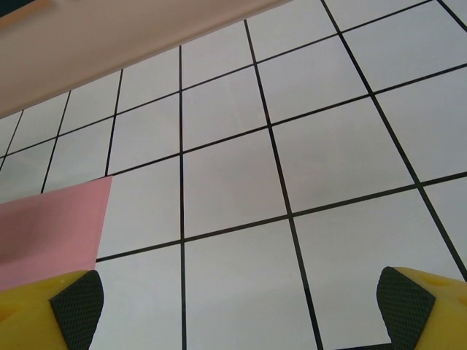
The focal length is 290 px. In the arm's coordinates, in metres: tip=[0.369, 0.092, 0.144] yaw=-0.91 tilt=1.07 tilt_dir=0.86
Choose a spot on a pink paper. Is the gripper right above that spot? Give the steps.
Pink paper: at (51, 230)
Where the gripper would land: (303, 325)
Gap right in the picture ≈ -0.268 m
Gap up in the picture ≈ 0.106 m
Picture right, in the arm's axes = (cos(yaw), sin(yaw)) = (cos(-0.91), sin(-0.91)) = (0.614, -0.790)
Picture up, in the arm's axes = (-sin(yaw), cos(yaw)) = (0.790, 0.614)
Move = gap right × picture right + gap up × picture up = -0.268 × (0.614, -0.790) + 0.106 × (0.790, 0.614) = (-0.081, 0.277) m
Target = tip + move = (0.369, 0.092) + (-0.081, 0.277) = (0.288, 0.369) m
Length of the move = √((-0.081)² + 0.277²) = 0.289 m
Lined up (within 0.02 m)? 0.289 ≥ 0.02, so no
